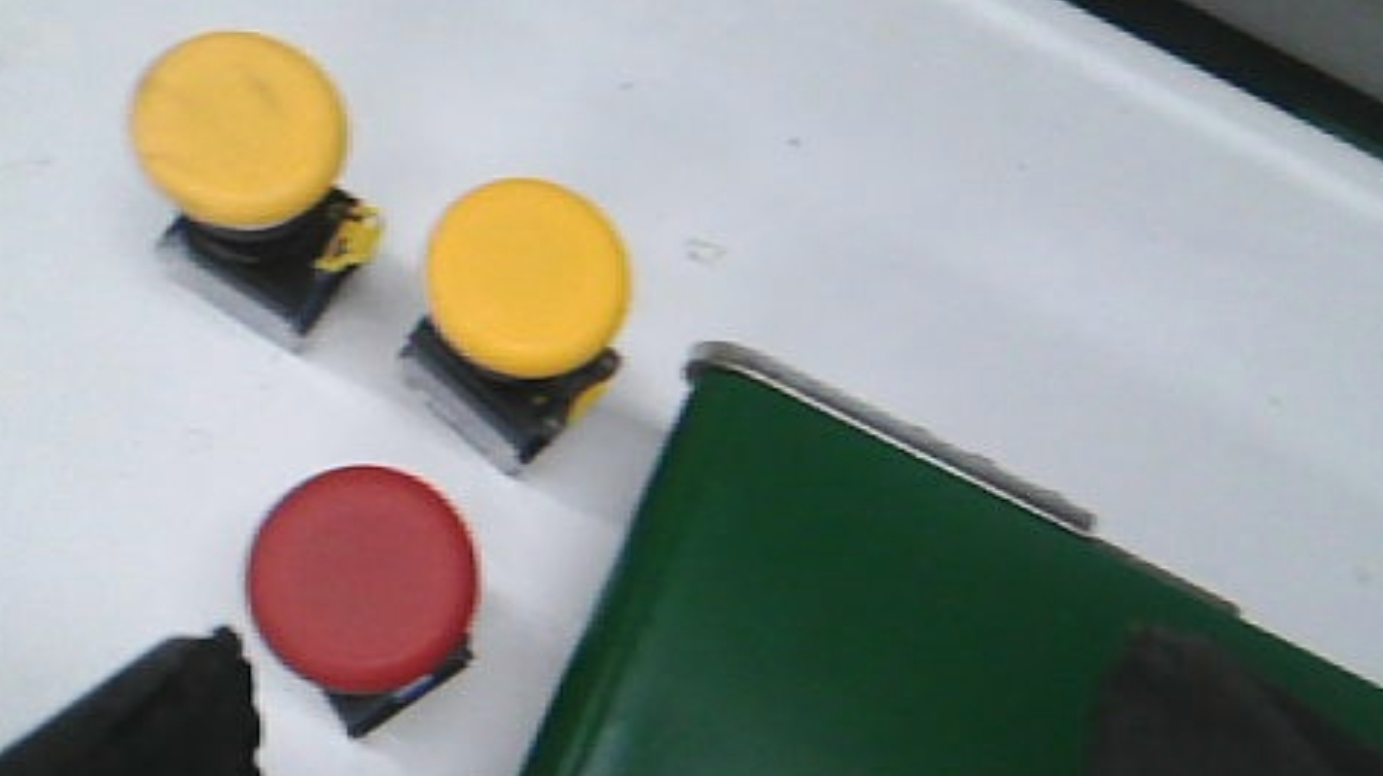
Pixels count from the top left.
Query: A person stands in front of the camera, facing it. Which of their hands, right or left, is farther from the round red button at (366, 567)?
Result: left
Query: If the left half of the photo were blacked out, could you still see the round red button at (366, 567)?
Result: no
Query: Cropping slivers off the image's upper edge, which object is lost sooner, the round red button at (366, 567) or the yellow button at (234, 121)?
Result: the yellow button
